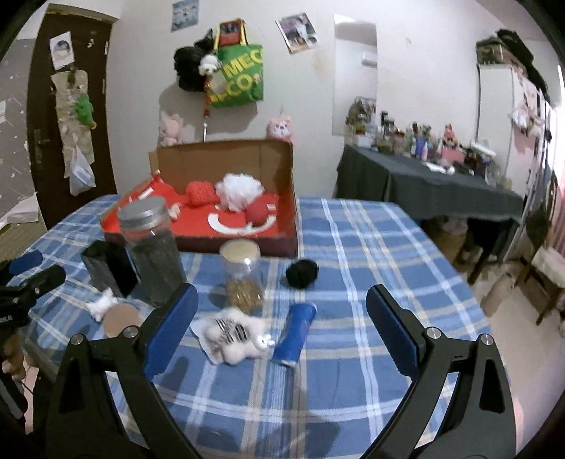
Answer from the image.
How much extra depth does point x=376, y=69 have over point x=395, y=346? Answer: 0.988 meters
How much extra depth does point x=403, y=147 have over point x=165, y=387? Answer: 0.985 meters
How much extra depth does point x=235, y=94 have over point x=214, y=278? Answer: 0.749 meters
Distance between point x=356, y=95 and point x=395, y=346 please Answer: 1.476 meters
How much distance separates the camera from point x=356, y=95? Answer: 1.166 meters
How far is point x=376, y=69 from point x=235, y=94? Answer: 0.934 meters
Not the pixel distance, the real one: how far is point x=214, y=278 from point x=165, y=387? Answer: 0.163 meters
